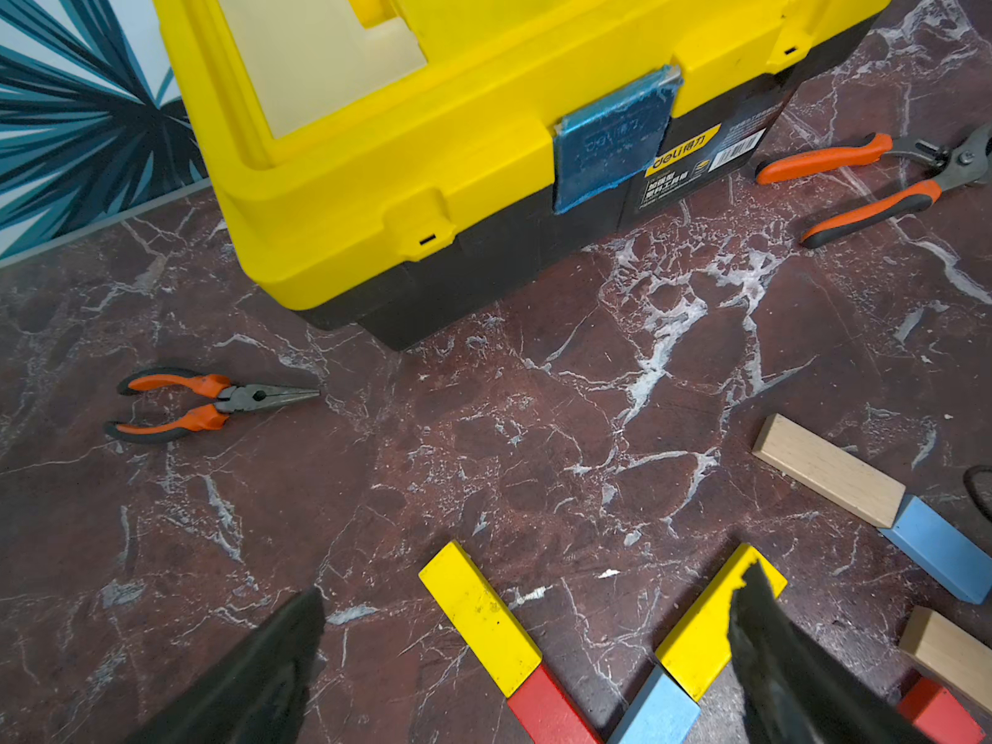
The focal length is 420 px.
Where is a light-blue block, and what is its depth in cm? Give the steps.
Pixel: (964, 569)
Opposite edges: (926, 570), (958, 531)
Apparent span = √((958 − 926)² + (570 − 531)²) = 50 px
Real span ≈ 3.2 cm
Depth = focal length × real span / apparent span = 420 × 3.2 / 50 = 26.9 cm
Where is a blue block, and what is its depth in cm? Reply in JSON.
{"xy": [662, 714], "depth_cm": 25.1}
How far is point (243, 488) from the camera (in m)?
0.310
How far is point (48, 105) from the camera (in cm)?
30.9
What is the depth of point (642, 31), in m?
0.175
